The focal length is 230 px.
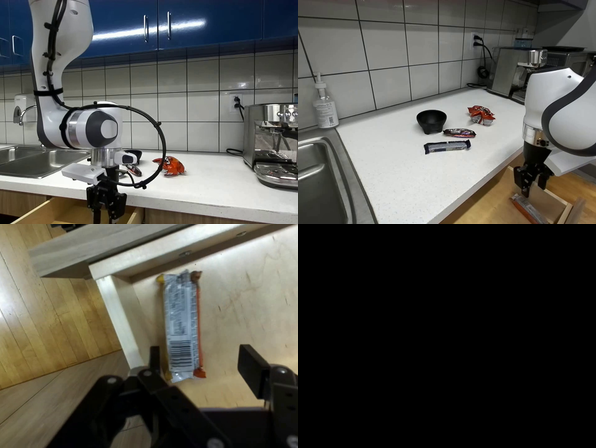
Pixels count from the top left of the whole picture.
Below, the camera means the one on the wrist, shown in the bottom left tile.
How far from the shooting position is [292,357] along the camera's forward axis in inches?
10.45

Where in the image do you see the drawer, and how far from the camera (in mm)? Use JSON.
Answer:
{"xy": [262, 307], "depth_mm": 256}

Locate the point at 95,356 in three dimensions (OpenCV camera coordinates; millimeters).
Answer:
(-242, 91, 1042)

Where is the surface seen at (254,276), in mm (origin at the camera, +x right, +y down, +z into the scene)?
(119, -67, 249)

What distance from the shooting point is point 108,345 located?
102.3 centimetres

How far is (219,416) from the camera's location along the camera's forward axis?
0.09m

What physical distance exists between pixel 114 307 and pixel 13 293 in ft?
3.34

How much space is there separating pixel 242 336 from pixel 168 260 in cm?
12.5

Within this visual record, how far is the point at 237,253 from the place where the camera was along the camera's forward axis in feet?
0.80

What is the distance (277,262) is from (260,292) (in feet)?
0.12

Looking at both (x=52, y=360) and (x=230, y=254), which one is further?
(x=52, y=360)

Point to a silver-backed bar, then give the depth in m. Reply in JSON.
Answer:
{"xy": [180, 323], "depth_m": 0.239}

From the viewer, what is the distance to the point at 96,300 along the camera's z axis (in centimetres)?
98.1

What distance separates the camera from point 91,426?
3.43 inches

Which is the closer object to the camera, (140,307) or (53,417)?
(140,307)

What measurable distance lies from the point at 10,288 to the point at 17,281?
48mm

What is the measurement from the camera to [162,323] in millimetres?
270

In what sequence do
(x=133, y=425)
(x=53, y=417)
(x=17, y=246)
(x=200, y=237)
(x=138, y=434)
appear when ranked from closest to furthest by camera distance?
1. (x=200, y=237)
2. (x=138, y=434)
3. (x=133, y=425)
4. (x=53, y=417)
5. (x=17, y=246)

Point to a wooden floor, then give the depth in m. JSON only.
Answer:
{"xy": [10, 317], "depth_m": 1.037}

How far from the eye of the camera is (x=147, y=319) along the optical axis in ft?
0.89
